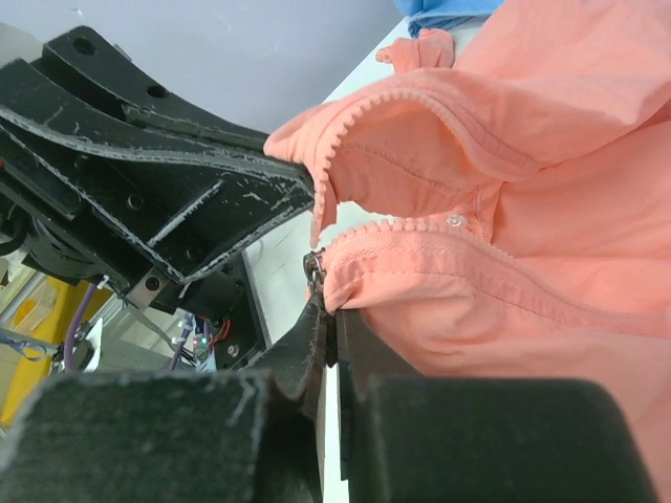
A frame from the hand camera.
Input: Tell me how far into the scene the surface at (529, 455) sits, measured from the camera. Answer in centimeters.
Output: 3.0
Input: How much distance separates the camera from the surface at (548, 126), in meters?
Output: 0.184
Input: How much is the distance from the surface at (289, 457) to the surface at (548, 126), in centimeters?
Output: 18.9
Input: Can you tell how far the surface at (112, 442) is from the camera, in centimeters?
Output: 3.1
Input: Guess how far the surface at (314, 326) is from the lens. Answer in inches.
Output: 4.3
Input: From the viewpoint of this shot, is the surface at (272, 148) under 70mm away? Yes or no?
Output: No
